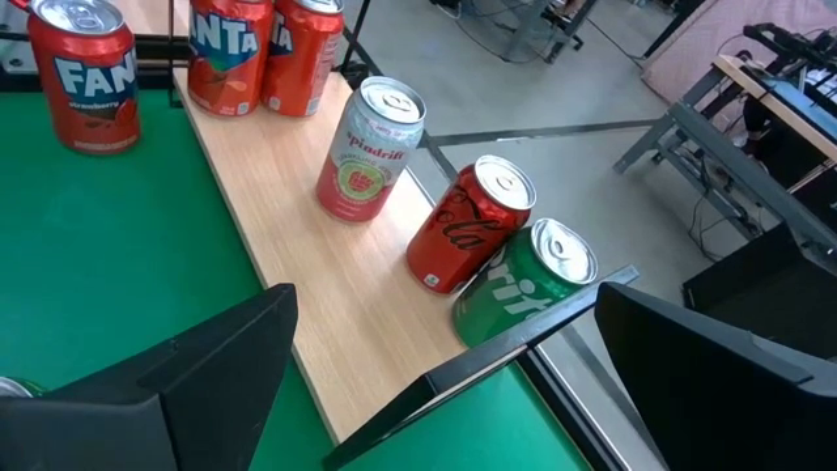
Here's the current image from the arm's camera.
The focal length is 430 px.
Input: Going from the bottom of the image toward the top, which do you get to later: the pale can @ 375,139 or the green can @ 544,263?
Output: the pale can
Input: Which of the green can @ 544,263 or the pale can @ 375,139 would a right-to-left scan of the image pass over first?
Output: the green can
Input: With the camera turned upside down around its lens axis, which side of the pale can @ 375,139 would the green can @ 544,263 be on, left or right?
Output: left
